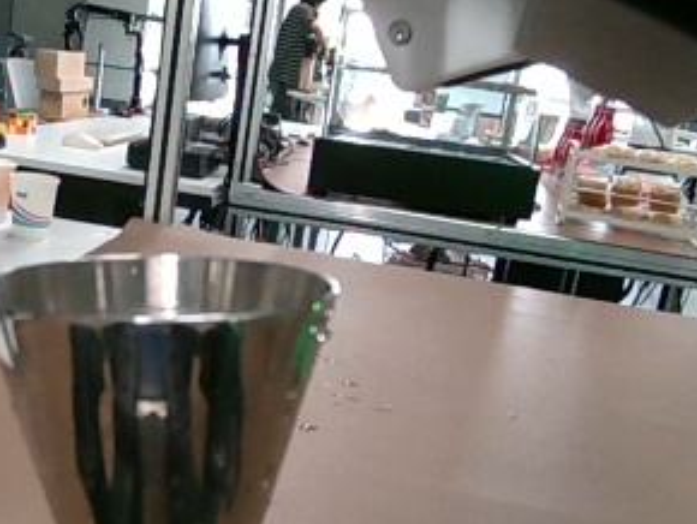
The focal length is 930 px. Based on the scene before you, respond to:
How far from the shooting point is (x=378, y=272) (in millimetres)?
1357

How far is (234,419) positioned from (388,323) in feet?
3.238

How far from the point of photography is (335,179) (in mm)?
2038

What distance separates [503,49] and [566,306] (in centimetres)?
114.1

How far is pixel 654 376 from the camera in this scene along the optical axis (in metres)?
1.058

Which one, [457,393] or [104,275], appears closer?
[104,275]

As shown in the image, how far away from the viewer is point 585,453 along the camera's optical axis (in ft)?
2.583

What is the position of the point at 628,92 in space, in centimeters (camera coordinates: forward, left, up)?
(20.2, -5.6, 3.4)

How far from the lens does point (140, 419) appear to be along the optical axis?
10.3cm

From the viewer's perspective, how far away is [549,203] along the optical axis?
254.2cm

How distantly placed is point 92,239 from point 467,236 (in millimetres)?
896

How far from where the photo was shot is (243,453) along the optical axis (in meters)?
0.110

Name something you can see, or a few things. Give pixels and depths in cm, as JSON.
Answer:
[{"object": "metal cup", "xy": [159, 431], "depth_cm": 10.4}]

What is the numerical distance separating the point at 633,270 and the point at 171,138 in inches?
39.27

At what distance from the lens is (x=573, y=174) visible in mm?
2289

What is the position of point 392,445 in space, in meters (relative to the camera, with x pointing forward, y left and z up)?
(0.731, -0.033, -0.144)

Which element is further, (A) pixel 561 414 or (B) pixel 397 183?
(B) pixel 397 183
